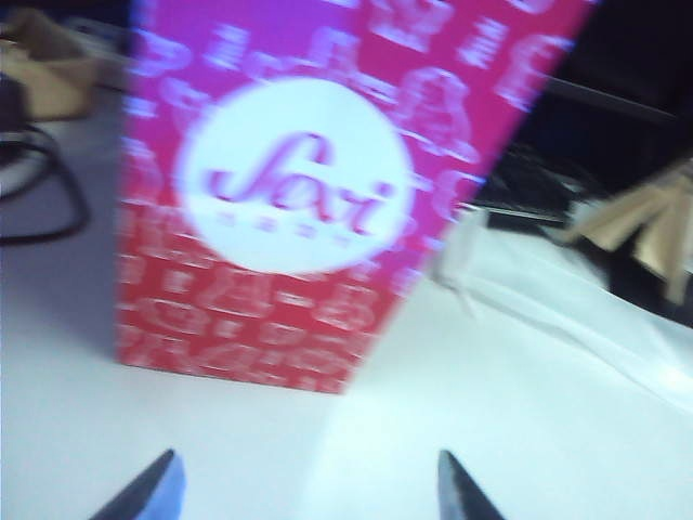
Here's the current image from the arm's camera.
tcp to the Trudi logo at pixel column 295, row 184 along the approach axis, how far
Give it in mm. 104
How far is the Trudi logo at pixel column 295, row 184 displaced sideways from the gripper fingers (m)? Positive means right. -0.014
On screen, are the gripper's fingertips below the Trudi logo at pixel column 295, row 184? yes
